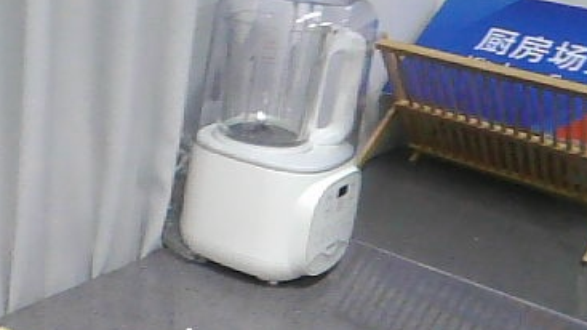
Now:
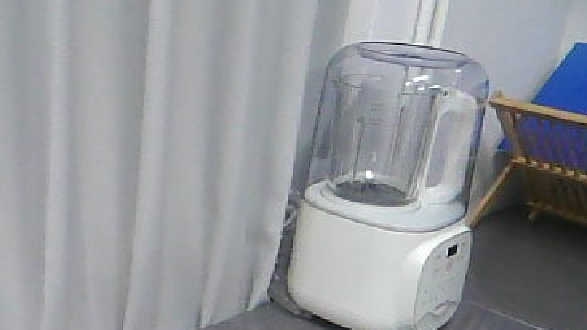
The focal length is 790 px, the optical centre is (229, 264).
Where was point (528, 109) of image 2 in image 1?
[412, 51]
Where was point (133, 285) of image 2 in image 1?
[19, 235]
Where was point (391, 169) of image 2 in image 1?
[282, 109]
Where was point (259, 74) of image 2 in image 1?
[145, 10]
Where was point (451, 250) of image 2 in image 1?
[342, 191]
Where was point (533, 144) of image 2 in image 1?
[415, 87]
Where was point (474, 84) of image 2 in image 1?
[363, 23]
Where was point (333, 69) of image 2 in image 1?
[223, 5]
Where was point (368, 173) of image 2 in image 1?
[260, 115]
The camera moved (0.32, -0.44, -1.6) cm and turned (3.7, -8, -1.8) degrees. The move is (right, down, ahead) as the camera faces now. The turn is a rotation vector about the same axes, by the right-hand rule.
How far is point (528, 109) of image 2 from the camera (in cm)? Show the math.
In image 1: (412, 51)
Lens distortion: small
Without the rotation = (412, 51) rotated by (-3.7, 8, 1.8) degrees = (535, 105)
Shift in x = 535 - 528 = 7 px, too small to triangulate
Depth ≈ 129.0 cm
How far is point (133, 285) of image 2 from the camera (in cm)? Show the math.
In image 1: (19, 235)
Lens distortion: small
Without the rotation = (19, 235) rotated by (-3.7, 8, 1.8) degrees = (134, 282)
Shift in y = 282 - 285 = -3 px, too small to triangulate
Depth ≈ 91.2 cm
